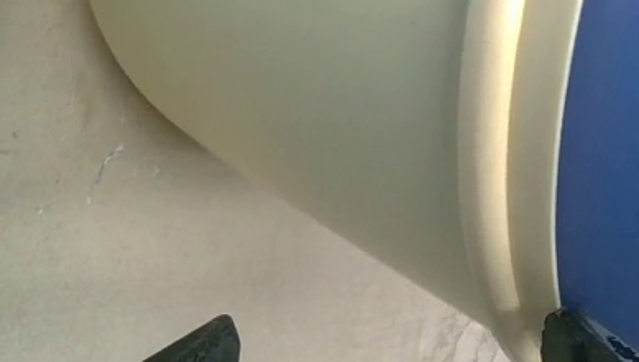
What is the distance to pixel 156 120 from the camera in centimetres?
34.8

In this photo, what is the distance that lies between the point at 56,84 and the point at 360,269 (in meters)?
0.192

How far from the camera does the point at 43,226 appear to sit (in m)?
0.314

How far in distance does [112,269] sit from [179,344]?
217 millimetres

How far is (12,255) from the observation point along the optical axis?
0.306m

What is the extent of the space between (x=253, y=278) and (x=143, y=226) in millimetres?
65

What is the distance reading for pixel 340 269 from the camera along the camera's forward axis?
413 millimetres

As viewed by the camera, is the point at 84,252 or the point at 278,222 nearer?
the point at 84,252

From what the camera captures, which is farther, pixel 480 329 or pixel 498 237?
pixel 480 329

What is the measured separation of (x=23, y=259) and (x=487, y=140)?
0.239 meters

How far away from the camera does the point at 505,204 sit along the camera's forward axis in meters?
0.130

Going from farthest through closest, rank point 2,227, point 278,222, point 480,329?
point 480,329 → point 278,222 → point 2,227

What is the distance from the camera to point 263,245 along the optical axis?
0.381 metres

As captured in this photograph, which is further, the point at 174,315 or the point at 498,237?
the point at 174,315

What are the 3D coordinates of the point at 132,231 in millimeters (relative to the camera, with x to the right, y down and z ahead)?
(-83, 23, 337)

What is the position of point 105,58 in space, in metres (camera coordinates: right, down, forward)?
(-0.092, -0.054, 0.334)

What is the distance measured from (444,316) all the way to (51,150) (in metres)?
0.268

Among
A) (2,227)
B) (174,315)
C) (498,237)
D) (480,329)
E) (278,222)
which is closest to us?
(498,237)

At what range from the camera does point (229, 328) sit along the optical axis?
0.145 m

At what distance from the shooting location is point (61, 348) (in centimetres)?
31.5

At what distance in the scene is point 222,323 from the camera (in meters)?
0.148

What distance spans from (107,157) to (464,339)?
27.2cm

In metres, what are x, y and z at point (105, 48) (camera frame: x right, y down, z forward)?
(-0.092, -0.058, 0.334)
